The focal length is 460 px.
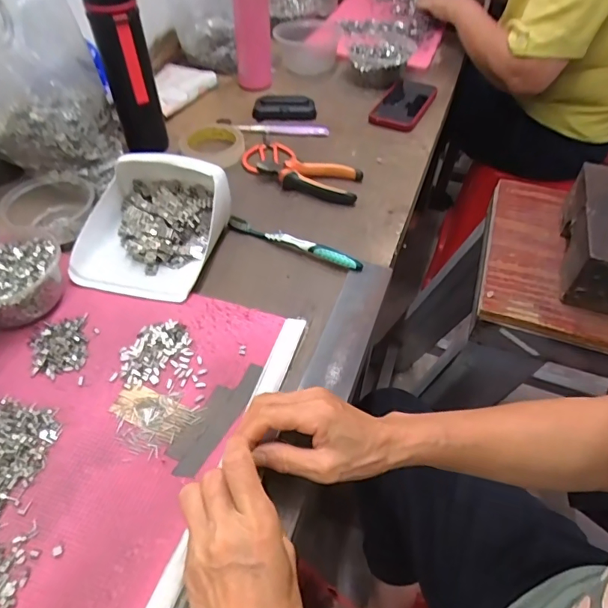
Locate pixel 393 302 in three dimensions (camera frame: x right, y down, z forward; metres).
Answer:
(0.277, -0.006, 1.424)

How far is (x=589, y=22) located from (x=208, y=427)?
97.8cm

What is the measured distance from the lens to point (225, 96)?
85.2 cm

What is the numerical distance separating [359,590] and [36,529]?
77.3 centimetres

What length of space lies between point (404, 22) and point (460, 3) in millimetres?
153

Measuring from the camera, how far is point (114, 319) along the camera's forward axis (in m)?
0.494

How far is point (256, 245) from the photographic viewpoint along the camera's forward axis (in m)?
0.586

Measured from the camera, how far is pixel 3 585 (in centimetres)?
33.2

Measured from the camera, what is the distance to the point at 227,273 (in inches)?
22.06

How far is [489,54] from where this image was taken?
90.1 cm

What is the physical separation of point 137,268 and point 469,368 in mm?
464

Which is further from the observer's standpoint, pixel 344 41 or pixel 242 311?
pixel 344 41

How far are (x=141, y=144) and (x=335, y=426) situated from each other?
0.563 m

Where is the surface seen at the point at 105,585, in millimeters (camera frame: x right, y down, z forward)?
(-145, 206, 336)

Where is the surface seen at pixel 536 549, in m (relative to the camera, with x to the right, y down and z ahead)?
(0.254, 0.269, 0.504)

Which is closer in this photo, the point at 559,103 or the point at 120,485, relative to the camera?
the point at 120,485

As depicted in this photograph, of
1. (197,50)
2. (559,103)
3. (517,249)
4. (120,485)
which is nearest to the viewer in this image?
(120,485)

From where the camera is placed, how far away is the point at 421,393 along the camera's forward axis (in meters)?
0.715

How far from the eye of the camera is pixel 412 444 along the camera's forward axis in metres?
0.369

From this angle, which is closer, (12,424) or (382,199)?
(12,424)

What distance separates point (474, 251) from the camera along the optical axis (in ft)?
2.653

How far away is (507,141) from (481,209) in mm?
235

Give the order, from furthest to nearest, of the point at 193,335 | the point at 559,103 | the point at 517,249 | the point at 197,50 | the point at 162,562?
the point at 559,103
the point at 197,50
the point at 517,249
the point at 193,335
the point at 162,562
